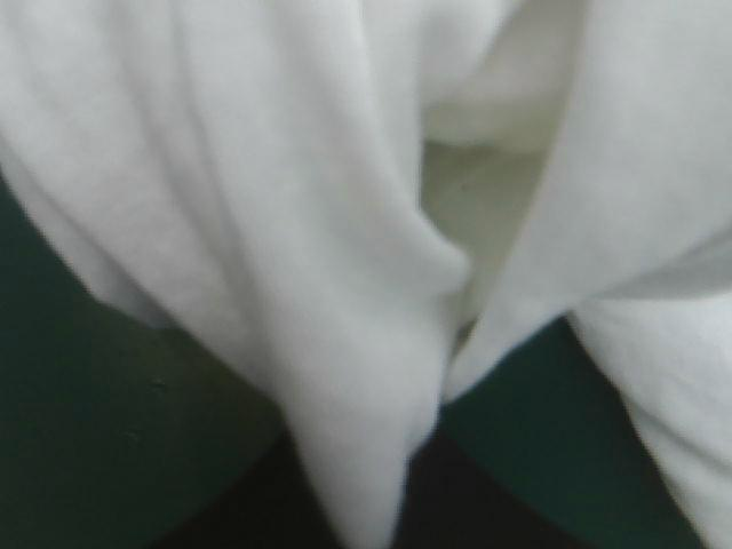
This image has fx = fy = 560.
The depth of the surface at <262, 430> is 5.0 inches.
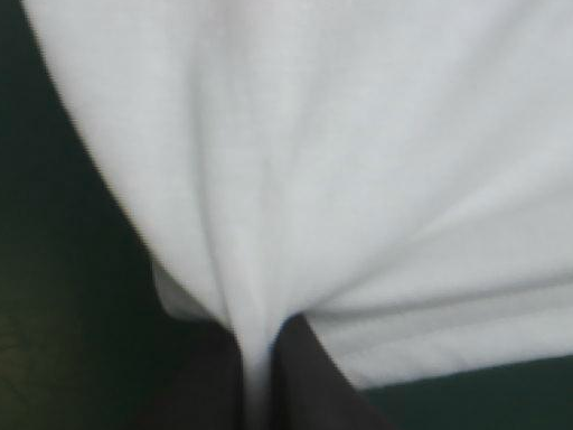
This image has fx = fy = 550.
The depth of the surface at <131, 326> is 8.1 inches.
